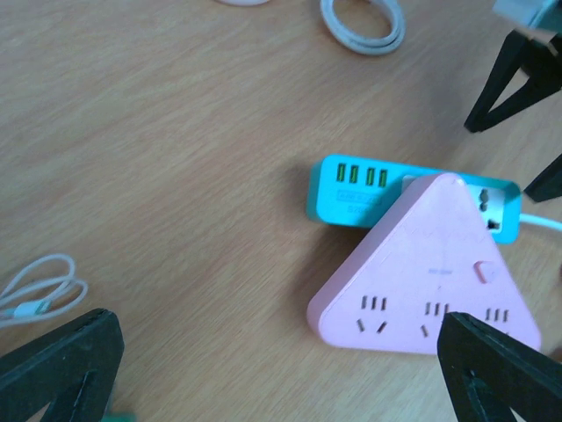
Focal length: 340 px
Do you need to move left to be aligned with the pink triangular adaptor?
nope
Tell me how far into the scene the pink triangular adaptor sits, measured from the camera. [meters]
~0.215 m
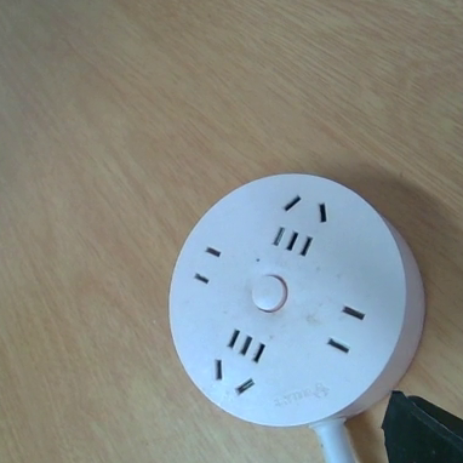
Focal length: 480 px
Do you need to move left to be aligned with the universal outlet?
nope
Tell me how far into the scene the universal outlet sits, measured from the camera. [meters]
~0.181 m
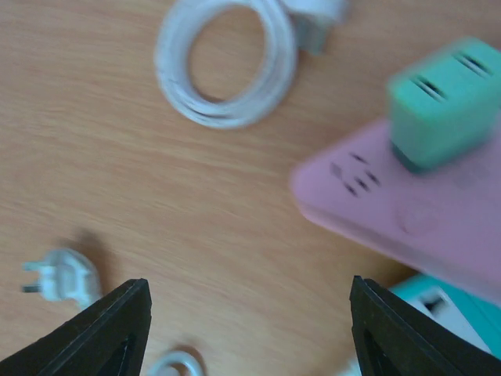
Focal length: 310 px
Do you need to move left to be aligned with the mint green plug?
nope
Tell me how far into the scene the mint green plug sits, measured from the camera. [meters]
~0.115 m
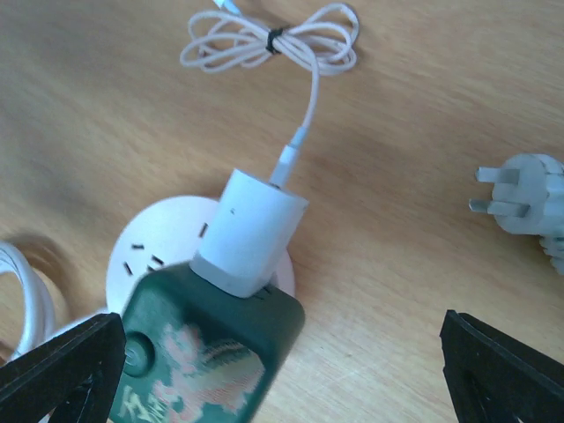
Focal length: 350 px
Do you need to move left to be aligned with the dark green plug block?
yep
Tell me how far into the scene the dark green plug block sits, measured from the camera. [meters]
~0.109 m
